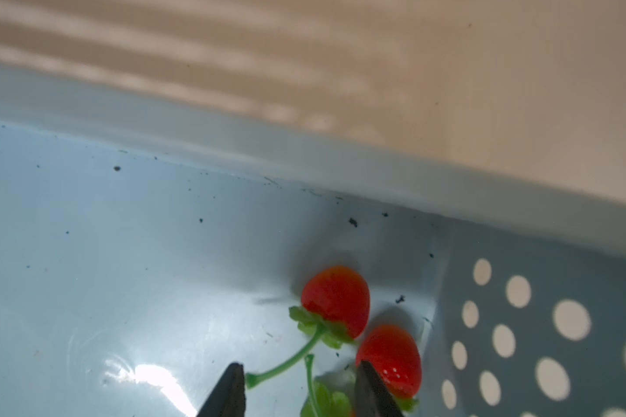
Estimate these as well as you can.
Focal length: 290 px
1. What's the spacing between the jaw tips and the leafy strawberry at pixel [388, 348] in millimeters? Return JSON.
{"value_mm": 44}
